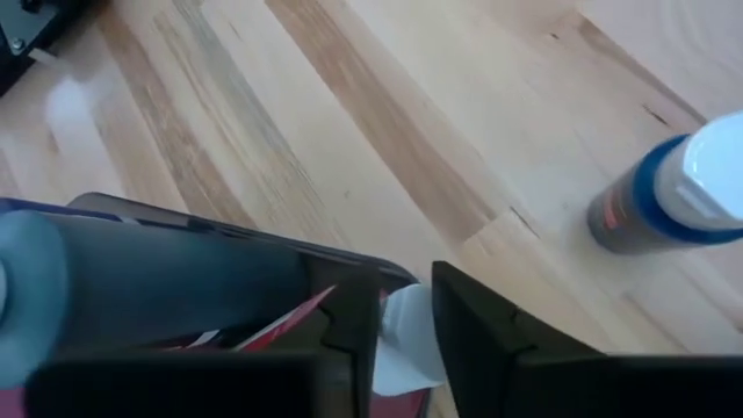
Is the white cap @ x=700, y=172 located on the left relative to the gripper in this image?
no
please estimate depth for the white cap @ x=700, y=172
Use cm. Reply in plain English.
The white cap @ x=700, y=172 sits about 8.9 cm away.
